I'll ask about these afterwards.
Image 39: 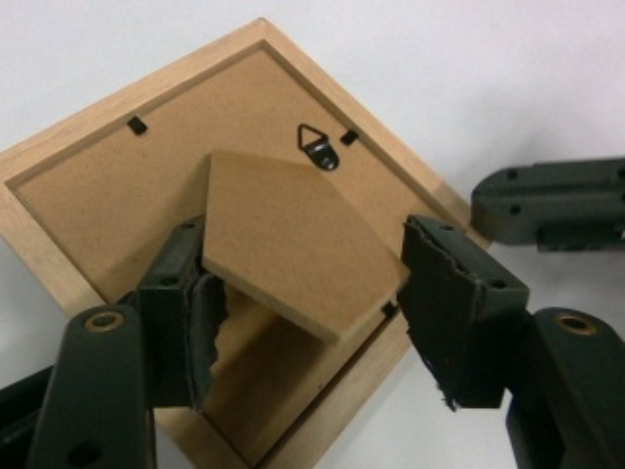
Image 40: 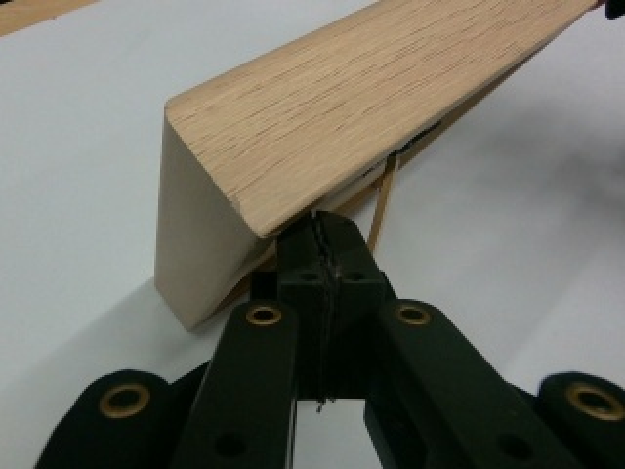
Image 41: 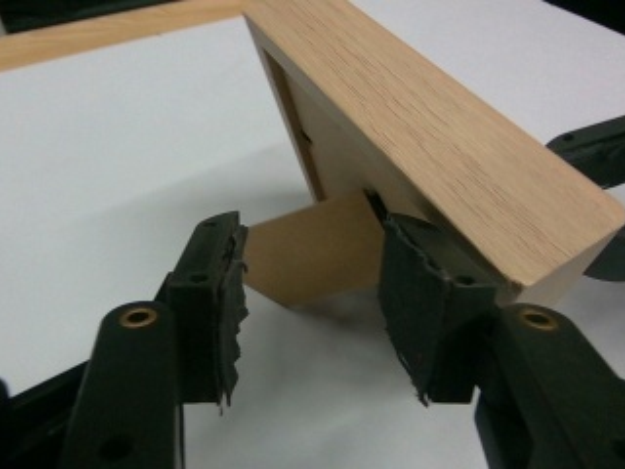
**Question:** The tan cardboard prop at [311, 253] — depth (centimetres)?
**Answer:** Roughly 16.4 cm.

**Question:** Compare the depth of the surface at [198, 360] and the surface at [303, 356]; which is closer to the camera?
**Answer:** The surface at [198, 360].

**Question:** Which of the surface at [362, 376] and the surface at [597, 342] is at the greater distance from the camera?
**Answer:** The surface at [597, 342].

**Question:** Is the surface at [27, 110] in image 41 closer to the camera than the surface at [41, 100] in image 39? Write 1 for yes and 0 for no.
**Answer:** 0

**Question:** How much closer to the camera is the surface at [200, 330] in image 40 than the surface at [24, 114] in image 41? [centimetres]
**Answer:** 8.8 cm.

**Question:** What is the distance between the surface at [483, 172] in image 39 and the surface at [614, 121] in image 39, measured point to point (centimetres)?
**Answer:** Roughly 10.6 cm.

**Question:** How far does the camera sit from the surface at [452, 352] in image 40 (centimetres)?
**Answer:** Roughly 6.4 cm.

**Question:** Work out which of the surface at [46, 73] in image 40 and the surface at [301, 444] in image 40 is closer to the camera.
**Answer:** The surface at [301, 444] in image 40.

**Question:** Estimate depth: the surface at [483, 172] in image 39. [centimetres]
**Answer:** Roughly 20.7 cm.

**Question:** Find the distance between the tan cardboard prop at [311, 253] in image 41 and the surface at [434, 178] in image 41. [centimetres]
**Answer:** Roughly 8.5 cm.

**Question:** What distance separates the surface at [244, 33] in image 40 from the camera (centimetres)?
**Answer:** Roughly 30.8 cm.

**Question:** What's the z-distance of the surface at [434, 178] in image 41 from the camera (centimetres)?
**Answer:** Roughly 8.4 cm.

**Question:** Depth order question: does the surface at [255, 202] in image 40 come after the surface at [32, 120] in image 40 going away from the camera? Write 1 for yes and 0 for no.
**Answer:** 0

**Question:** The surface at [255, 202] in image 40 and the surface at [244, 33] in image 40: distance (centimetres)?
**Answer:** Roughly 28.0 cm.

